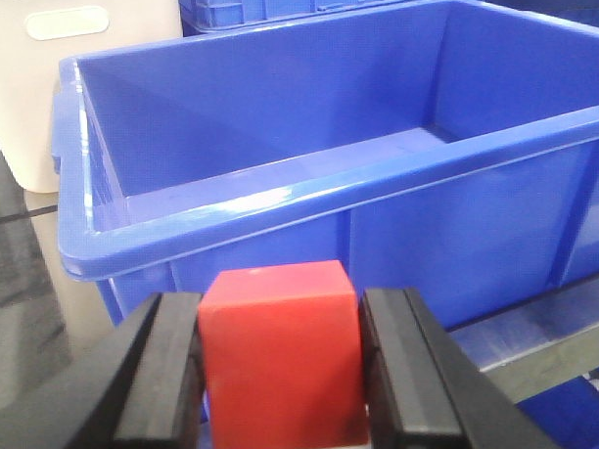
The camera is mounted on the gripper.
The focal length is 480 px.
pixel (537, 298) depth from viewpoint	39.5 centimeters.
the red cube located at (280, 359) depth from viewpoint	10.4 centimeters.
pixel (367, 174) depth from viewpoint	25.9 centimeters.
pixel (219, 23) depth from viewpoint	55.1 centimeters.
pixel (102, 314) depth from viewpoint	41.0 centimeters.
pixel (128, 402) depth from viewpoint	8.0 centimeters.
